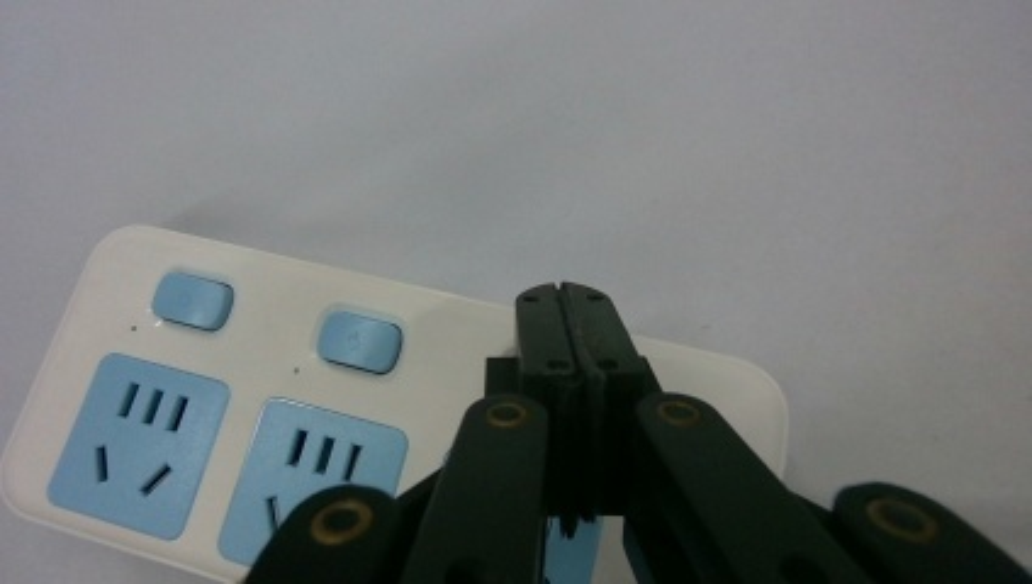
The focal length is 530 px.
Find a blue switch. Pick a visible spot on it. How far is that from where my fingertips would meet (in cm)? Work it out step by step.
Where the fingertips would meet: at (561, 327), depth ≈ 11.4 cm
Blue switch: at (191, 302), depth ≈ 12.1 cm
Ahead = object depth - fingertip depth = 12.1 - 11.4 = 0.7 cm
Right of the fingertips ≈ -8.5 cm
Down from the fingertips ≈ -0.5 cm
Straight-line distance = √(ahead² + right² + down²) = √(0.7² + (-8.5)² + (-0.5)²) = 8.5 cm
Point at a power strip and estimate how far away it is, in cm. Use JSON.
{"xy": [256, 378], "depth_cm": 11.7}
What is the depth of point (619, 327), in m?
0.09
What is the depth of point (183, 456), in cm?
11.5
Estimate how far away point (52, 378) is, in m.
0.12
